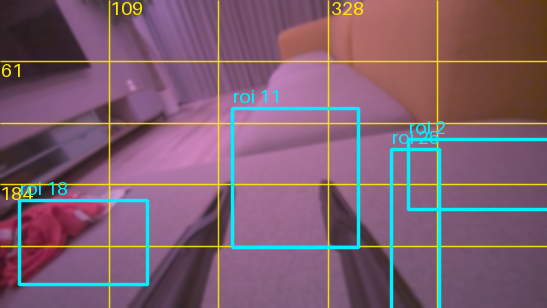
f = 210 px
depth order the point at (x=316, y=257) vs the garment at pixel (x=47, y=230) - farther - the garment at pixel (x=47, y=230)
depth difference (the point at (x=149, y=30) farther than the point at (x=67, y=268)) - 3.044 m
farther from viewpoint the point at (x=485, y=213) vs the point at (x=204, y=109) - the point at (x=204, y=109)
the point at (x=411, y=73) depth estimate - 0.609 m
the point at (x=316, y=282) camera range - 0.208 m
